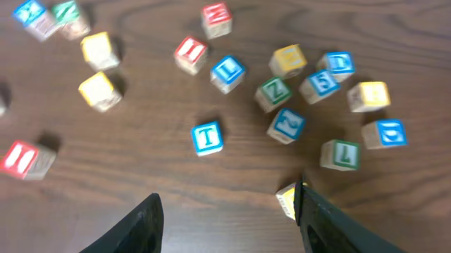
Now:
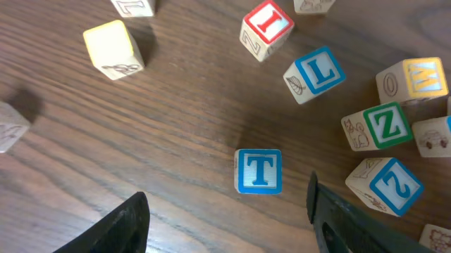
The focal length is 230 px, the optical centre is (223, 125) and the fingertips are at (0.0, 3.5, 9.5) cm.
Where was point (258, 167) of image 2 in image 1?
[205, 134]
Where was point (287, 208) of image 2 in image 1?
[236, 159]
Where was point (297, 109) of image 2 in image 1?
[227, 98]
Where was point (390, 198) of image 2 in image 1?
[287, 131]
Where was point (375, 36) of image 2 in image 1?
[263, 39]
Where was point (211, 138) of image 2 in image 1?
[176, 130]
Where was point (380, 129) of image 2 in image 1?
[272, 93]
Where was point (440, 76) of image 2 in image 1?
[299, 54]
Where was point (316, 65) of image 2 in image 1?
[225, 67]
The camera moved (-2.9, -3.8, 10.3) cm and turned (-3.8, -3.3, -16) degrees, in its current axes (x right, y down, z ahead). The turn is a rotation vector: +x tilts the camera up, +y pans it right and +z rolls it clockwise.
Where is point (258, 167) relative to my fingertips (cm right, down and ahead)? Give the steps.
Match in image 1: (205, 134)
Lens distortion: small
Corrected for the turn = (205, 134) rotated by (3.8, 3.3, 16) degrees = (218, 115)
Parallax in y = 115 − 167 = -52 px
Pixels from centre = 115 − 125 = -10 px
Depth = (focal length × move down − pixels from centre × move ahead) ÷ parallax = (230 × (-3.8) − (-10) × 10.3) ÷ (-52) = (-874 − (-103)) ÷ (-52) = -771 ÷ (-52) = 14.8 cm
Right of the camera = (x − centre x) × depth ÷ focal length = (258 − 223) × 14.8 ÷ 230 = 2.3 cm
Down from the camera = (y − centre y) × depth ÷ focal length = (167 − 125) × 14.8 ÷ 230 = 2.7 cm
From the fingertips = (right, down, depth) − fingertips = (2.3, 2.7, 14.8) − (0.0, 3.5, 9.5) = (2.3, -0.8, 5.3) cm
Is that point where the fingertips would close? no
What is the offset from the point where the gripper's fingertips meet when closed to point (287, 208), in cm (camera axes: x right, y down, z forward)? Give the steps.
Match in image 1: (236, 159)
Lens distortion: small
Corrected for the turn = (236, 159) rotated by (3.8, 3.3, 16) degrees = (241, 148)
Parallax in y = 148 − 208 = -60 px
Pixels from centre = 148 − 125 = 23 px
Depth = (focal length × move down − pixels from centre × move ahead) ÷ parallax = (230 × (-3.8) − 23 × 10.3) ÷ (-60) = (-874 − 236.9) ÷ (-60) = -1110.9 ÷ (-60) = 18.5 cm
Right of the camera = (x − centre x) × depth ÷ focal length = (287 − 223) × 18.5 ÷ 230 = 5.1 cm
Down from the camera = (y − centre y) × depth ÷ focal length = (208 − 125) × 18.5 ÷ 230 = 6.7 cm
From the fingertips = (right, down, depth) − fingertips = (5.1, 6.7, 18.5) − (0.0, 3.5, 9.5) = (5.1, 3.2, 9.0) cm
Is that point where the fingertips would close? no
